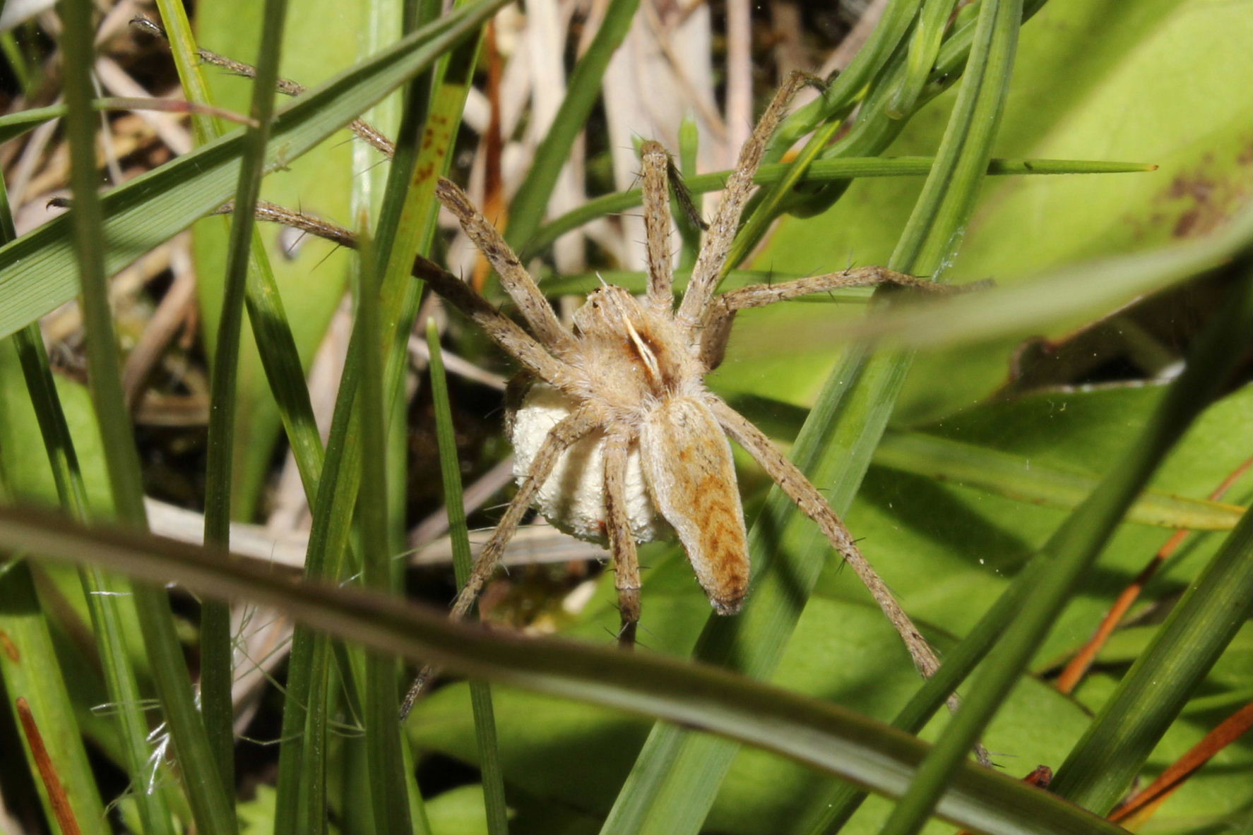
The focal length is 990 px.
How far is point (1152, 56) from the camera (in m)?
0.043
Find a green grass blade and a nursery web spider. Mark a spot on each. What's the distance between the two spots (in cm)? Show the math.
Green grass blade: at (814, 176), depth ≈ 3.8 cm
Nursery web spider: at (639, 394), depth ≈ 4.3 cm
Difference across the image ≈ 1.1 cm
Depth difference = 4.3 − 3.8 = 0.5 cm
Total distance = √(difference across the image² + depth difference²) = √(1.1² + 0.5²) = 1.2 cm
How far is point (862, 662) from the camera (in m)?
0.040
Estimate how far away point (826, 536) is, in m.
0.036
